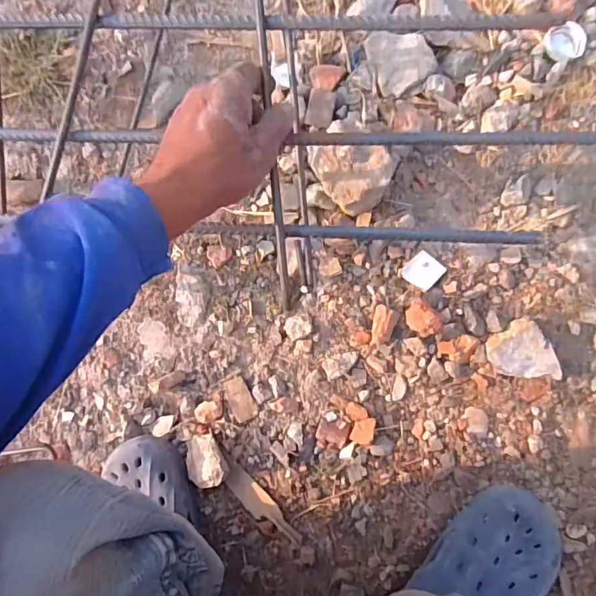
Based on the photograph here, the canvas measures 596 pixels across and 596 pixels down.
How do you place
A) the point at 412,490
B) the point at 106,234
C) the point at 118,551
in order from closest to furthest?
the point at 118,551 < the point at 106,234 < the point at 412,490

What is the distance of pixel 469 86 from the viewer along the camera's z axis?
1.837ft

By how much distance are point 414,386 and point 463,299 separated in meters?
0.11

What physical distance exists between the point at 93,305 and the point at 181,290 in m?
0.31

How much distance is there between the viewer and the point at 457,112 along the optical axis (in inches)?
22.07

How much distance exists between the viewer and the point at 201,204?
1.077 ft

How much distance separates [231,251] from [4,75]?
33.7 cm

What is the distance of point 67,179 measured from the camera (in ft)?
1.92

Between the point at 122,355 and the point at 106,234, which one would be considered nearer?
the point at 106,234

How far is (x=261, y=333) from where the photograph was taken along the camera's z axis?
0.57m

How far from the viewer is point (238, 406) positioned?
1.828 ft

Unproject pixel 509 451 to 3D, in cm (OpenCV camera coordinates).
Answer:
(23.1, 17.0, 53.4)

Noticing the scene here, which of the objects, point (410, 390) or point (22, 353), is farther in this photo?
point (410, 390)

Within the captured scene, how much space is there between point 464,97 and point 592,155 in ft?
0.48

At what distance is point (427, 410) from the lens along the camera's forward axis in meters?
0.55

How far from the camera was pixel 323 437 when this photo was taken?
1.804 ft

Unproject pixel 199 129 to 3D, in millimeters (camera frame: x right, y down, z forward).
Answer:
(-65, -109, 323)

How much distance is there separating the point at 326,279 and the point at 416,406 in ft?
0.58

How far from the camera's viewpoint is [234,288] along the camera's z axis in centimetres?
56.4

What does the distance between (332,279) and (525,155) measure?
24.4 centimetres

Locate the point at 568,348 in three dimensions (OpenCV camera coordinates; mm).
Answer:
(293, 57, 541)

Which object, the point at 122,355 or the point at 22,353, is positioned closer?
the point at 22,353

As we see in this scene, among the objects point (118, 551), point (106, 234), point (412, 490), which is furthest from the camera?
point (412, 490)
